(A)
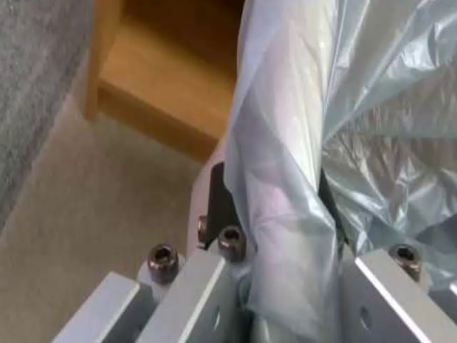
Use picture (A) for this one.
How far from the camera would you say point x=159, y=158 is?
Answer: roughly 0.463m
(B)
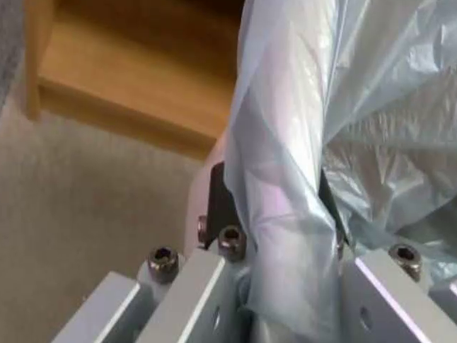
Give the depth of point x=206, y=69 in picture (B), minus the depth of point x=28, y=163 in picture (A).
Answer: 0.121m
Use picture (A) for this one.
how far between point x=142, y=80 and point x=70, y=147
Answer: roughly 0.108m
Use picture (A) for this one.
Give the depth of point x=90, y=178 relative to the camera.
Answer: roughly 0.419m
